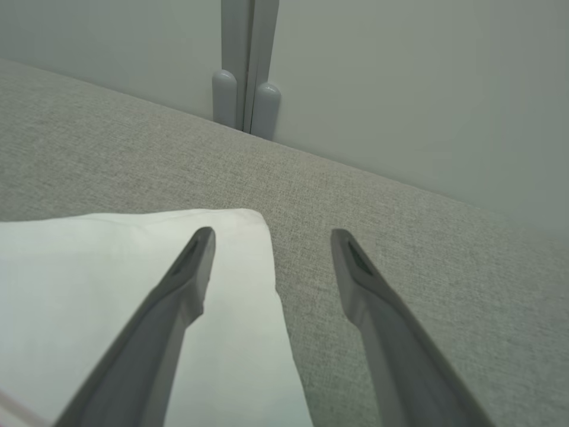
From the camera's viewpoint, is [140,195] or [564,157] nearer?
[140,195]

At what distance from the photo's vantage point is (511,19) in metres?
0.317

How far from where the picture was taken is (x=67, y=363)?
106 millimetres

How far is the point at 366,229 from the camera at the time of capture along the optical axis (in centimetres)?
18.7

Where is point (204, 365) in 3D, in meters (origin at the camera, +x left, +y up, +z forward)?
(0.033, -0.063, 0.118)

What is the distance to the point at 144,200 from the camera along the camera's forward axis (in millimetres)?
160

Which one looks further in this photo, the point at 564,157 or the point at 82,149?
the point at 564,157

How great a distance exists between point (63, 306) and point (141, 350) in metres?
0.085

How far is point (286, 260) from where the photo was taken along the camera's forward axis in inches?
6.17

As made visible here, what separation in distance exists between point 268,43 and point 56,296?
393 mm

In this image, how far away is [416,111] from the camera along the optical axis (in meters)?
0.420

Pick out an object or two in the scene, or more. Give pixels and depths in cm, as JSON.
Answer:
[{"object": "grey post", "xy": [243, 65], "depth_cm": 42.8}]

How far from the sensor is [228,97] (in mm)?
465

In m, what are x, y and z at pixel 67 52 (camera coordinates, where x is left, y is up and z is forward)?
(0.380, 0.283, 0.470)

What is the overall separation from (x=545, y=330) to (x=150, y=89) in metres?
0.576

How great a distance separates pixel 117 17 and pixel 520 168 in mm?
636

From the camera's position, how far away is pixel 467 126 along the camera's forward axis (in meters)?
0.419

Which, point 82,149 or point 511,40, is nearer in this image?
point 82,149
